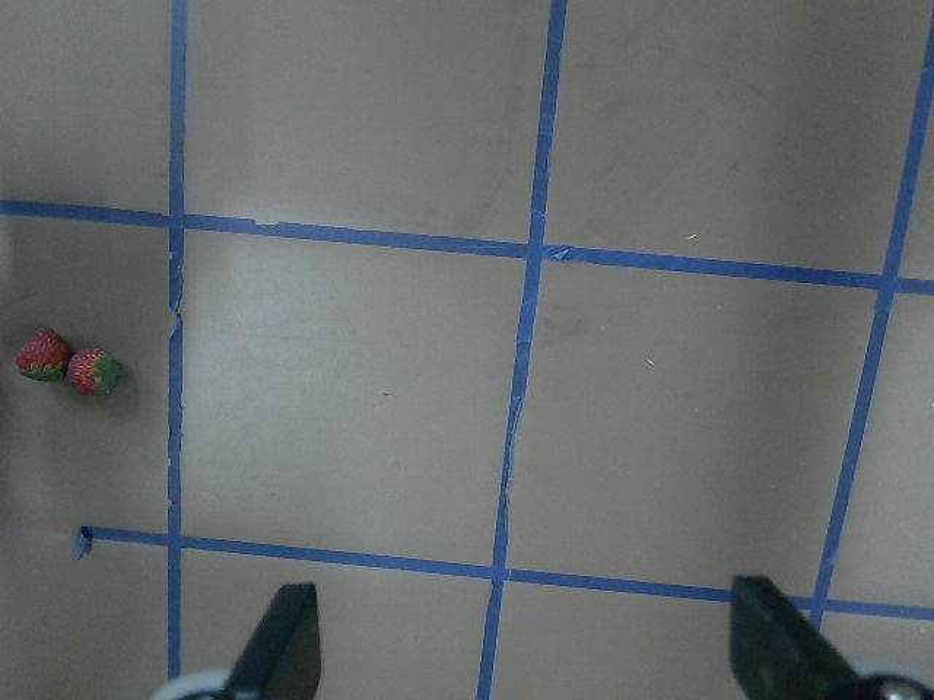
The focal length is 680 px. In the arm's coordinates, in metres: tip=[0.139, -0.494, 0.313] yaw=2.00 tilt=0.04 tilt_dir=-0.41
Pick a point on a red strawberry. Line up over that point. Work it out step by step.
Red strawberry: at (44, 358)
Where the gripper would land: (505, 374)
Offset right in the image ≈ -0.312 m
Offset up in the image ≈ 0.020 m
Image right, in the arm's axes = (cos(yaw), sin(yaw)) = (cos(2.00), sin(2.00)) = (-0.416, 0.909)
Image up, in the arm's axes = (-sin(yaw), cos(yaw)) = (-0.909, -0.416)
Move = offset right × image right + offset up × image up = -0.312 × (-0.416, 0.909) + 0.020 × (-0.909, -0.416) = (0.112, -0.292) m
Goal = tip + move = (0.139, -0.494) + (0.112, -0.292) = (0.251, -0.786) m
Length of the move = √(0.112² + (-0.292)²) = 0.313 m
Lined up before moving (within 0.02 m)? 0.313 ≥ 0.02, so no
